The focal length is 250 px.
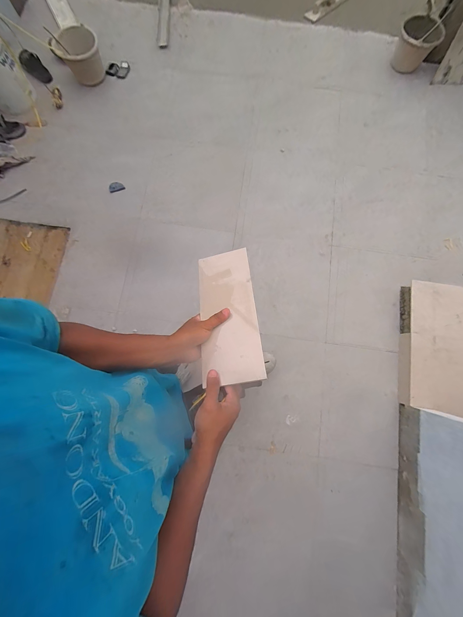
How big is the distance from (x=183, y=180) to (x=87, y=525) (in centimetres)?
169.4

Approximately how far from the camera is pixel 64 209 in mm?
1456

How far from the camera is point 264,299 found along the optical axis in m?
1.429

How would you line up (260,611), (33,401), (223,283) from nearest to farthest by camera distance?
(33,401) → (223,283) → (260,611)

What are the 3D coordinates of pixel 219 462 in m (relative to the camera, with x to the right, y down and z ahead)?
(-0.063, 0.780, 1.244)

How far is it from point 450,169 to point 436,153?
13.8 cm

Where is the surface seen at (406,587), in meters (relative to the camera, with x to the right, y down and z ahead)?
(0.757, 1.207, 1.062)

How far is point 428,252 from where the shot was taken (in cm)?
147.5

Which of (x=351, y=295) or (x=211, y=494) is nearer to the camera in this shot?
(x=211, y=494)

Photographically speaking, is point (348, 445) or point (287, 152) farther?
point (287, 152)

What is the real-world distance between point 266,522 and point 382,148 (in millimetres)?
2330

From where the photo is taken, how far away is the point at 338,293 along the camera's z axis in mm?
1408

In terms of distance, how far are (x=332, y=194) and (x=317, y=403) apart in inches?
49.25

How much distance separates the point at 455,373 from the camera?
1.234m

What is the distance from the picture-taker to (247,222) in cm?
149.9

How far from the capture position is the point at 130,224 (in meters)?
1.542

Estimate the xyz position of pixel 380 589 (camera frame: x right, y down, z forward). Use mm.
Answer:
(664, 1254, 1096)

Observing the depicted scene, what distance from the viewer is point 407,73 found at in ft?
5.665

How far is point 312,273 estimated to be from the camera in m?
1.451

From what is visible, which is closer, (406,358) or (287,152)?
(406,358)

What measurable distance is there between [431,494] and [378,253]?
1203 mm

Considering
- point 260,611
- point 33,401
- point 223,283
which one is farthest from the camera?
point 260,611

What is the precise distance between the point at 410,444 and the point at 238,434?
0.827 meters
